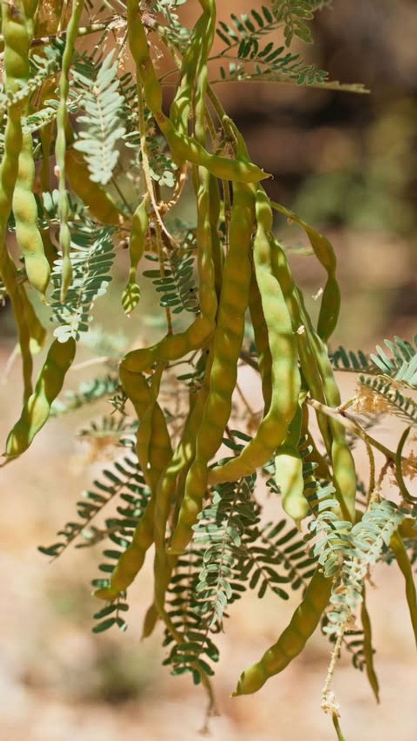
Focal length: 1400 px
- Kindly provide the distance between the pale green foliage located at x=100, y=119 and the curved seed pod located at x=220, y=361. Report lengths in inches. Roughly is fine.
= 4
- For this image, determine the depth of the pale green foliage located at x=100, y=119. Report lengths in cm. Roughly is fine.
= 54
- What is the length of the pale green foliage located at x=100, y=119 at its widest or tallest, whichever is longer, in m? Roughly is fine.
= 0.05
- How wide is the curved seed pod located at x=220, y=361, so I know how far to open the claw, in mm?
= 8
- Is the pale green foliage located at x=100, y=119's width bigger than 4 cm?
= no
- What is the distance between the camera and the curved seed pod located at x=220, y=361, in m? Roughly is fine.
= 0.56
